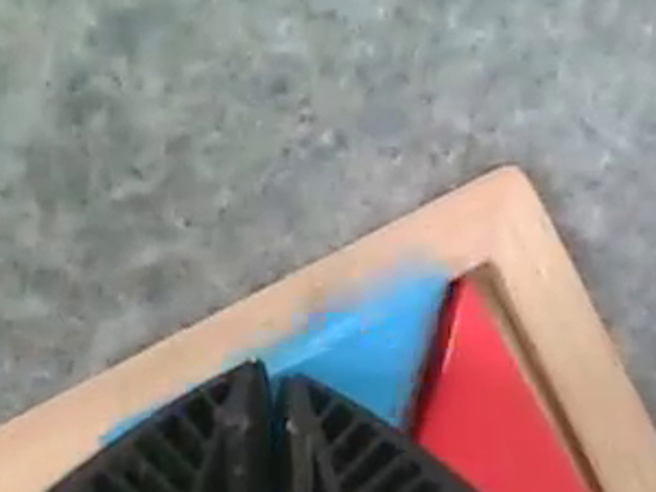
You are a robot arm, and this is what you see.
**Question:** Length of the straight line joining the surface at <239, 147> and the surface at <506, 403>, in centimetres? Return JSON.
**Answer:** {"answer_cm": 5.1}

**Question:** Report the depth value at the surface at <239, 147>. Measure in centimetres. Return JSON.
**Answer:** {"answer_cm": 14.0}

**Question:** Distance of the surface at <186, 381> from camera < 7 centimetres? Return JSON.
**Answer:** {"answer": false}

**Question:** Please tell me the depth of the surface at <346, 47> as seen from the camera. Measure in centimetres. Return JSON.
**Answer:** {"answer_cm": 14.0}

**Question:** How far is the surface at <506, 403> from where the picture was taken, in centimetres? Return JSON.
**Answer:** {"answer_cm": 13.5}

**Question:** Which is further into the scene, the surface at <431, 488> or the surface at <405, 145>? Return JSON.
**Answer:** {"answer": "surface at <405, 145>"}

